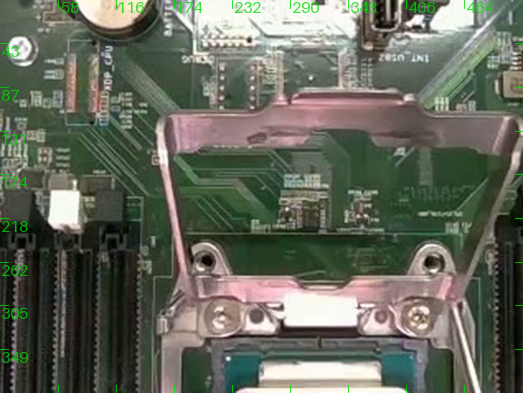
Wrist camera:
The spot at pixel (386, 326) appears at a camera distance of 0.156 m.
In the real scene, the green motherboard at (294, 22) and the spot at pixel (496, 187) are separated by 0.066 m, point to point.
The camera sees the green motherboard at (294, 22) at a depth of 0.165 m.
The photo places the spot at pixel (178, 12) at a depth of 0.166 m.
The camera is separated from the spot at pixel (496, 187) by 0.163 m.
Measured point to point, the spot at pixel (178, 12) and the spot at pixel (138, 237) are 0.058 m apart.
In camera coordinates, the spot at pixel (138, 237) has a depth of 0.163 m.
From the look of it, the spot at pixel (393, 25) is 0.154 m from the camera.
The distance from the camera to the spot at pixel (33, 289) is 0.159 m.
